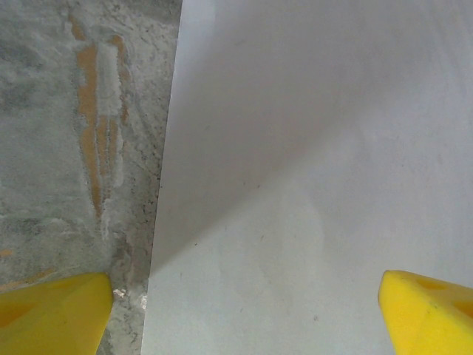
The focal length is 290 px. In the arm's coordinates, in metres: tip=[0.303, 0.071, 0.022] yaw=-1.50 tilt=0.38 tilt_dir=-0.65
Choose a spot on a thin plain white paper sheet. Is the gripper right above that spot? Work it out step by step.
Thin plain white paper sheet: pixel (318, 166)
Where the gripper would land: (236, 271)
Offset right in the image: about 0.030 m
Offset up in the image: about 0.036 m
Image right, in the arm's axes = (cos(yaw), sin(yaw)) = (cos(-1.50), sin(-1.50)) = (0.071, -0.997)
Image up, in the arm's axes = (-sin(yaw), cos(yaw)) = (0.997, 0.071)
Move = offset right * image right + offset up * image up = 0.030 * (0.071, -0.997) + 0.036 * (0.997, 0.071) = (0.038, -0.027) m
Target = tip + move = (0.303, 0.071) + (0.038, -0.027) = (0.341, 0.044) m
Length of the move = sqrt(0.038^2 + (-0.027)^2) = 0.047 m
Lined up (within 0.02 m)? 0.047 >= 0.02, so no
